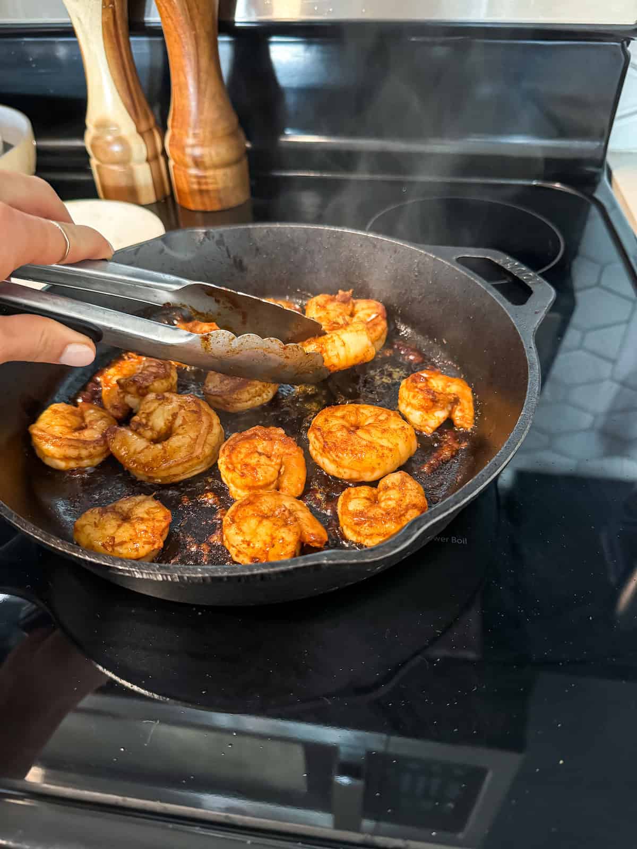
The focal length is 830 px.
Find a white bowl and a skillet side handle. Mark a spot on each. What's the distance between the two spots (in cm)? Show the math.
White bowl: pixel (117, 221), depth ≈ 63.3 cm
Skillet side handle: pixel (518, 271), depth ≈ 49.9 cm
Difference across the image ≈ 28.2 cm
Depth difference = 63.3 - 49.9 = 13.4 cm
Total distance = √(difference across the image² + depth difference²) = √(28.2² + 13.4²) = 31.2 cm
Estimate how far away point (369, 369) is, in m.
0.534
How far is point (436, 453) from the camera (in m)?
0.476
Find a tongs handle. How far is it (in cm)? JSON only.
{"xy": [106, 280], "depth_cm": 44.7}
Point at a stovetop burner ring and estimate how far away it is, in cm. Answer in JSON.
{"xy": [474, 227], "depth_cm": 64.6}
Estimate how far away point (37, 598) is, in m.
0.413
